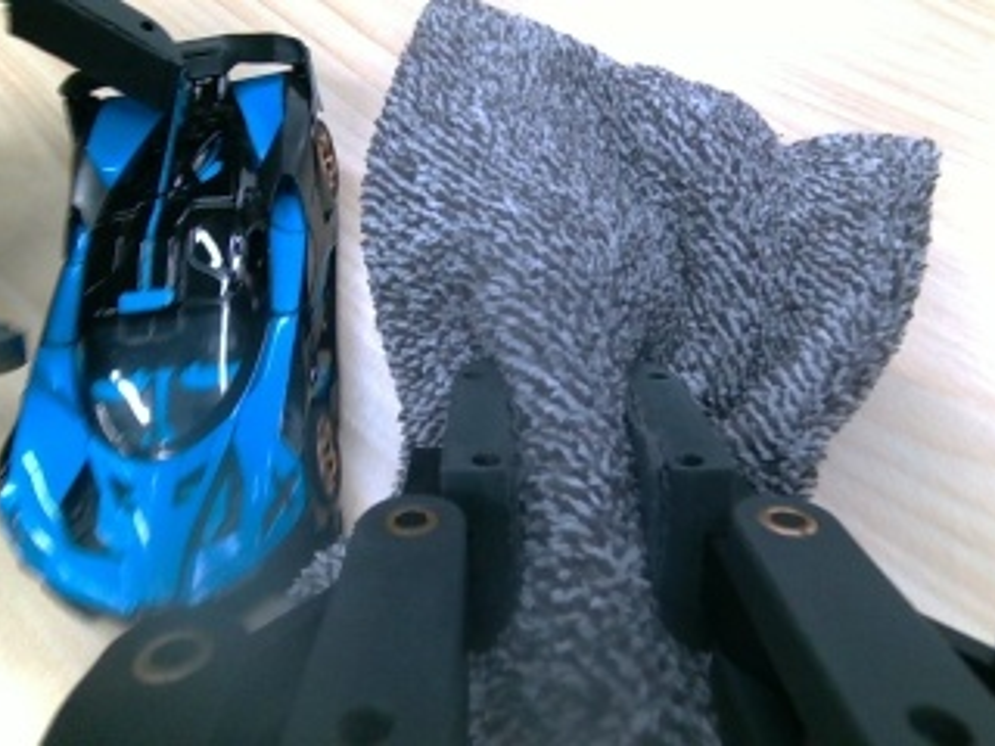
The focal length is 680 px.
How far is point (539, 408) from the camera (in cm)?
8.2
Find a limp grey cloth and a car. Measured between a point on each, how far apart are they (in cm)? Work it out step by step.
Limp grey cloth: at (601, 225), depth ≈ 9.5 cm
Car: at (166, 470), depth ≈ 13.8 cm
Difference in the image plane ≈ 9.2 cm
Depth difference = 13.8 − 9.5 = 4.3 cm
Straight-line distance = √(difference in the image plane² + depth difference²) = √(9.2² + 4.3²) = 10.2 cm
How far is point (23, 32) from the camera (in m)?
0.163
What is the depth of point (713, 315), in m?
0.096
